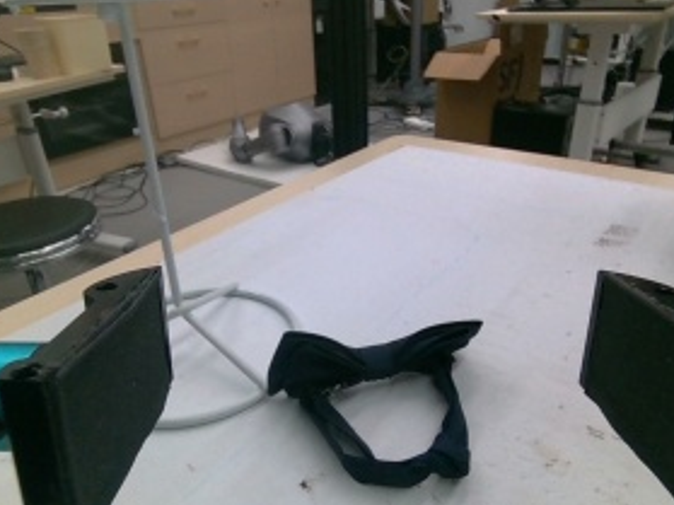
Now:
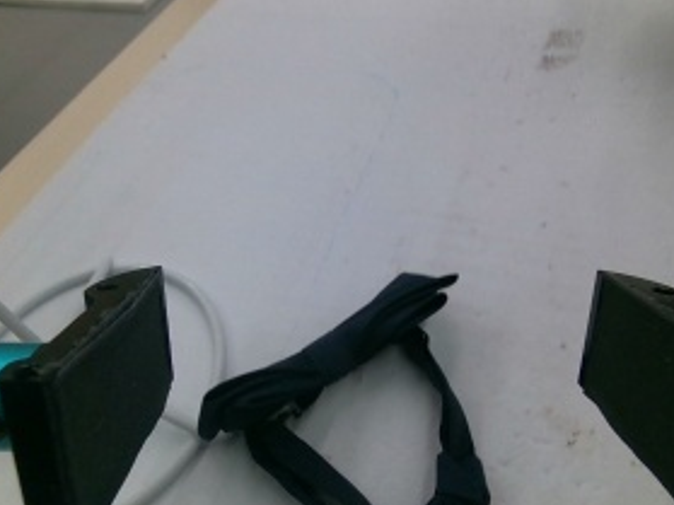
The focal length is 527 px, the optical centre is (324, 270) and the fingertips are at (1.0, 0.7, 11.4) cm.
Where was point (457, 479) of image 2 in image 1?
[446, 444]
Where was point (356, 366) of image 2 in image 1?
[392, 373]
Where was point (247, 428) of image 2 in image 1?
[302, 397]
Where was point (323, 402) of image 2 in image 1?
[360, 397]
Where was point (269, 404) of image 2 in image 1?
[322, 376]
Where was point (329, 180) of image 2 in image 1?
[409, 275]
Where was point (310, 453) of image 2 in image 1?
[340, 416]
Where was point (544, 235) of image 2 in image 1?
[567, 340]
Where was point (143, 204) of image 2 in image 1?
[269, 261]
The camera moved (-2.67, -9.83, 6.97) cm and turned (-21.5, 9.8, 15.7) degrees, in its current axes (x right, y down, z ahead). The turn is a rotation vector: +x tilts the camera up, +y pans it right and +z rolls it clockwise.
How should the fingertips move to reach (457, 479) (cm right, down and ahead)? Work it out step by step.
In image 1: (446, 444)
Lens distortion: small
Corrected for the turn = (446, 444) rotated by (21.5, -9.8, -15.7) degrees = (364, 216)
Shift in y = 216 - 479 = -263 px
Pixels from centre = 216 - 270 = -54 px
Depth = (focal length * move down - pixels from centre * move ahead) / shift = (527 * (-9.83) - (-54) * 6.97) / (-263) = (-5180.41 - (-376.38)) / (-263) = -4804.03 / (-263) = 18.3 cm
Right of the camera = (x - centre x) * depth / focal length = (457 - 324) * 18.3 / 527 = 4.6 cm
Down from the camera = (y - centre y) * depth / focal length = (479 - 270) * 18.3 / 527 = 7.3 cm
From the fingertips = (right, down, depth) - fingertips = (4.6, 7.3, 18.3) - (1.0, 0.7, 11.4) = (3.6, 6.6, 6.9) cm
Would the fingertips close on that exact spot? no
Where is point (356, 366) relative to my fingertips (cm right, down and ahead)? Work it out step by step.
In image 1: (392, 373)
Lens distortion: small
Corrected for the turn = (392, 373) rotated by (21.5, -9.8, -15.7) degrees = (299, 165)
Shift in y = 165 - 366 = -201 px
Pixels from centre = 165 - 270 = -105 px
Depth = (focal length * move down - pixels from centre * move ahead) / shift = (527 * (-9.83) - (-105) * 6.97) / (-201) = (-5180.41 - (-731.85)) / (-201) = -4448.56 / (-201) = 22.1 cm
Right of the camera = (x - centre x) * depth / focal length = (356 - 324) * 22.1 / 527 = 1.3 cm
Down from the camera = (y - centre y) * depth / focal length = (366 - 270) * 22.1 / 527 = 4.0 cm
From the fingertips = (right, down, depth) - fingertips = (1.3, 4.0, 22.1) - (1.0, 0.7, 11.4) = (0.3, 3.3, 10.7) cm
Would the fingertips close on that exact spot? no
